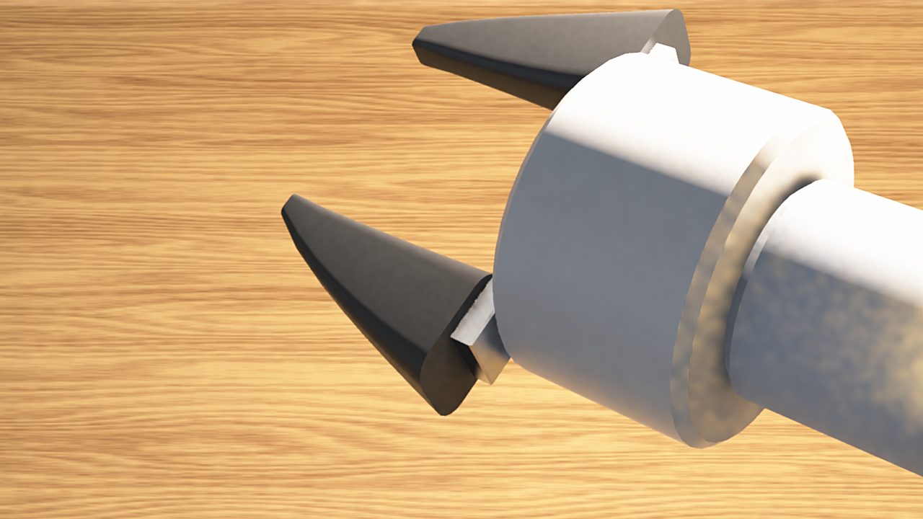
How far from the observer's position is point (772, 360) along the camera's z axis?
280 mm

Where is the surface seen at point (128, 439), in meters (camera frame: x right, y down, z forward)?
(-0.176, 0.095, 0.738)

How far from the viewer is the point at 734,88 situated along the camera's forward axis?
0.297 meters

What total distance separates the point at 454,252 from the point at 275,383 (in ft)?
0.428

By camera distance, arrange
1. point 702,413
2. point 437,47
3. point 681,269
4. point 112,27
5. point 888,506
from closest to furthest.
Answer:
1. point 681,269
2. point 702,413
3. point 437,47
4. point 888,506
5. point 112,27

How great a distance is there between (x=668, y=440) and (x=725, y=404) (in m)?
0.435

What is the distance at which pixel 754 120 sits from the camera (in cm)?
28.4

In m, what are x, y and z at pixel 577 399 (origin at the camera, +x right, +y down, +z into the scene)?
(0.062, 0.075, 0.747)

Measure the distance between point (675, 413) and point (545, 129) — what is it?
6.5cm

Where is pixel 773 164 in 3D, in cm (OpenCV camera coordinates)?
(6.2, -1.9, 27.8)

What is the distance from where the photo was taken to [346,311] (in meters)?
0.329

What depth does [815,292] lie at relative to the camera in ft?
0.896

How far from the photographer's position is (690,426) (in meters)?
0.292

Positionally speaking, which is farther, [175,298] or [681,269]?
[175,298]

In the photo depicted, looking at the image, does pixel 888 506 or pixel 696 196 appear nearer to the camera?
pixel 696 196

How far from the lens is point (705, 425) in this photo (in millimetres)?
298

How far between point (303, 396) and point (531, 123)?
23.3 cm

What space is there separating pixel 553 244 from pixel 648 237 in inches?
0.85

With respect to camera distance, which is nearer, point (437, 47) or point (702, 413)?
point (702, 413)

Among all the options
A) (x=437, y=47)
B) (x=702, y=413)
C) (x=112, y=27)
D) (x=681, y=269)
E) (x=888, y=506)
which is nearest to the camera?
(x=681, y=269)

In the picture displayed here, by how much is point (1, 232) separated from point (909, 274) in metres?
0.661

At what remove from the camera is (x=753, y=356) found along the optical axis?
0.282 m

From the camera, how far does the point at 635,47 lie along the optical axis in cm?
33.7
